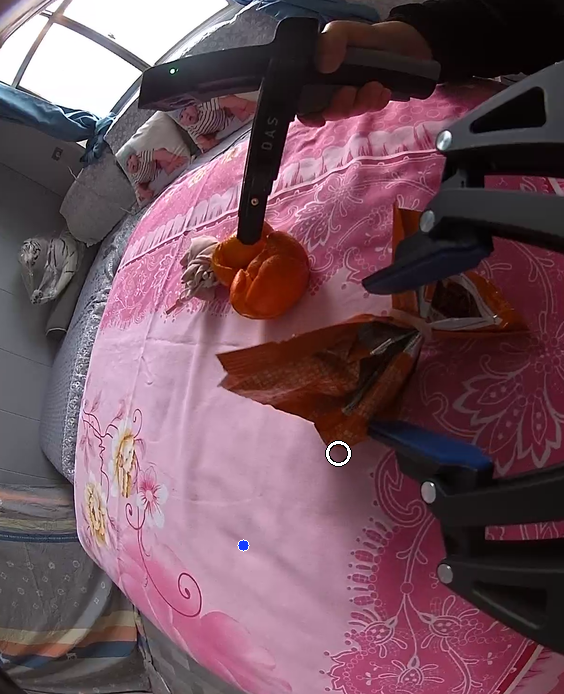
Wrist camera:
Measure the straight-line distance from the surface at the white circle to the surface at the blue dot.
Around 10.1 cm
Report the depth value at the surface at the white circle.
Around 15.3 cm
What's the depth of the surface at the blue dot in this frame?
Around 16.9 cm
